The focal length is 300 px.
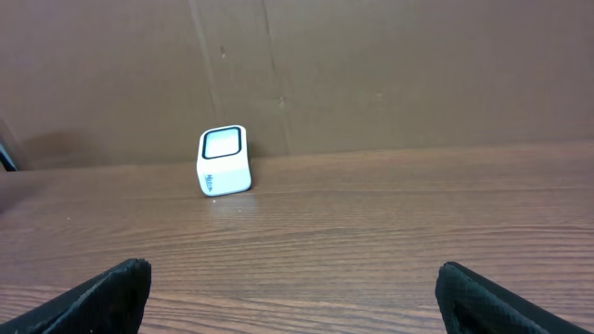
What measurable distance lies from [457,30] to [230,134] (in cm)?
43.6

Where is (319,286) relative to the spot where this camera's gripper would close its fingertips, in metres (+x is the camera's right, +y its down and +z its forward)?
(0.028, 0.095, 0.230)

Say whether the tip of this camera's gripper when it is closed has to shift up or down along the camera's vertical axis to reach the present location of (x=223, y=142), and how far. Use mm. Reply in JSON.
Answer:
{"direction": "up", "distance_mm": 78}

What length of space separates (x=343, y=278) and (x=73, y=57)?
2.401 feet

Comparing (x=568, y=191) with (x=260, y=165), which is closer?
(x=568, y=191)

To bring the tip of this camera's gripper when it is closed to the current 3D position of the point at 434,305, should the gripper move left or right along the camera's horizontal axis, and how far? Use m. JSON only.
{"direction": "right", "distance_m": 0.134}

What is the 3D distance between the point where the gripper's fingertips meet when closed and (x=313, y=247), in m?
0.298

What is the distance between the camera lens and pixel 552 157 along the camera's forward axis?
49.7cm

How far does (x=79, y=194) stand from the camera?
2.065 feet

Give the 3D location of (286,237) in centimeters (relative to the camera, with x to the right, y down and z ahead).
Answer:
(-1.1, 9.6, 40.8)

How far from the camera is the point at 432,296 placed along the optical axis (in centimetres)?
29.4

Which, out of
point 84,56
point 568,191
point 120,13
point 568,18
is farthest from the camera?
point 84,56

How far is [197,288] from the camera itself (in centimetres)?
34.7

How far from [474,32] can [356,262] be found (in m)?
0.436

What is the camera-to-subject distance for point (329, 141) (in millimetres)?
642

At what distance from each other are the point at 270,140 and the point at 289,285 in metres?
0.384

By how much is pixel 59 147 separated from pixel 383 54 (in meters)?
0.831

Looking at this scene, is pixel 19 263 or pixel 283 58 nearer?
pixel 19 263

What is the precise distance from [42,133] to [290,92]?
67.2 cm

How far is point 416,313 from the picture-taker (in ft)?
0.922

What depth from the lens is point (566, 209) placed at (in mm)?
379

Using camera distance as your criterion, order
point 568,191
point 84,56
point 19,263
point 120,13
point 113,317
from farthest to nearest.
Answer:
point 84,56
point 120,13
point 19,263
point 568,191
point 113,317

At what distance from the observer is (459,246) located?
34.8 cm

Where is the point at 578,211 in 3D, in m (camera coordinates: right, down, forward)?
(0.355, 0.057, 0.373)

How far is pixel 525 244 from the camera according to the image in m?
0.337

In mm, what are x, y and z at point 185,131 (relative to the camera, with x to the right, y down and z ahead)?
(-251, -80, 692)

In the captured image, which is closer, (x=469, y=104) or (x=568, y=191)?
(x=568, y=191)
